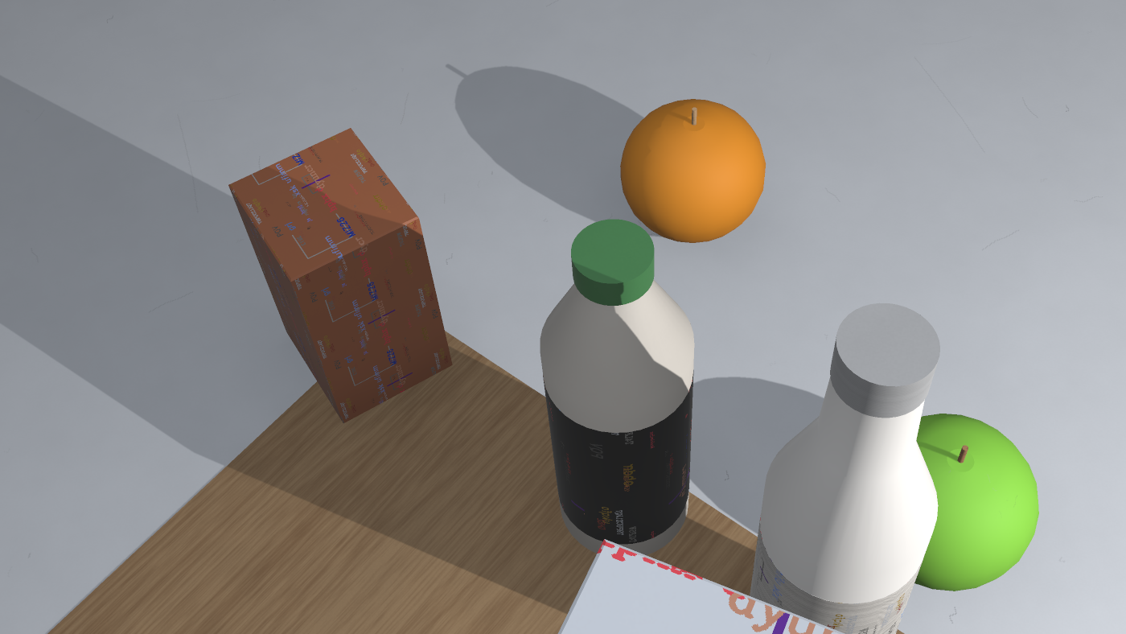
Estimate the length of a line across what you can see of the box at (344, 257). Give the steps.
True size ≈ 13.2 cm
Opposite edges: (296, 153), (405, 388)
Size in the image = sqrt((405 - 296)^2 + (388 - 153)^2) = 259 px
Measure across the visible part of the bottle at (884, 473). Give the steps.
True size ≈ 5.1 cm
Opposite edges: (790, 440), (935, 492)
Size in the image = sqrt((935 - 790)^2 + (492 - 440)^2) = 154 px
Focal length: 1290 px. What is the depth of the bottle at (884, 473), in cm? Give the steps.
Depth = focal length * true size / size in the image = 1290 * 5.1 / 154 = 42.7 cm
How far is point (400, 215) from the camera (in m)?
0.574
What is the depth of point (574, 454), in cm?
53.4
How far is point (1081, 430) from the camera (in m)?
0.622
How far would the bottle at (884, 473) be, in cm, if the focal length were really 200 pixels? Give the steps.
Depth = focal length * true size / size in the image = 200 * 5.1 / 154 = 6.6 cm
